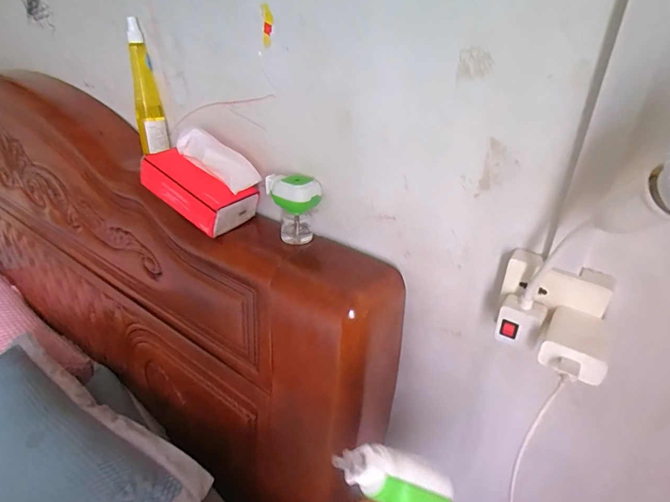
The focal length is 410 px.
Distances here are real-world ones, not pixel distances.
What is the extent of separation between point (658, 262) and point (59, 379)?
1.036m

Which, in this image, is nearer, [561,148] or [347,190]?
[561,148]

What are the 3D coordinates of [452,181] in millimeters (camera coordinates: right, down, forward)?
(119, -72, 425)

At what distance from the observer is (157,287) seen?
743 mm

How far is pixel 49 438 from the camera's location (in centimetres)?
72.2

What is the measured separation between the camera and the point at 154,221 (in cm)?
64.4

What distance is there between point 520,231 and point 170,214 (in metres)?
0.474

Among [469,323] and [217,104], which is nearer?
[469,323]

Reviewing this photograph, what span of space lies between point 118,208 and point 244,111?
319 millimetres

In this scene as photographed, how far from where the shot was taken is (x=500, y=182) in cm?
39.6

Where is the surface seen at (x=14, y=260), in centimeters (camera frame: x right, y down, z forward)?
(-103.7, 3.0, 126.6)

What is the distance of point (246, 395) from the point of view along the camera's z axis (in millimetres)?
639

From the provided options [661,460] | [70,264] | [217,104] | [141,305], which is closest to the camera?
[661,460]

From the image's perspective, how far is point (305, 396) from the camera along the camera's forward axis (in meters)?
0.549

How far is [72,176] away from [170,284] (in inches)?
12.00

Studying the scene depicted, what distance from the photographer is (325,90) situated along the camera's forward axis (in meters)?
0.462

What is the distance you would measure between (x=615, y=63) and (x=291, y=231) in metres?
0.384

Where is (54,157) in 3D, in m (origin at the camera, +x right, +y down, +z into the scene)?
(-0.583, -0.194, 0.813)

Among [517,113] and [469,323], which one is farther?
[469,323]

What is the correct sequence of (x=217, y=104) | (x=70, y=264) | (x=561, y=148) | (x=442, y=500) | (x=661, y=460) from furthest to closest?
1. (x=70, y=264)
2. (x=217, y=104)
3. (x=661, y=460)
4. (x=561, y=148)
5. (x=442, y=500)

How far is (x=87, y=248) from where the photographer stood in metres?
0.853

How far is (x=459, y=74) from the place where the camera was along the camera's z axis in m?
0.371

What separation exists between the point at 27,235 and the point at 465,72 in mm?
1276
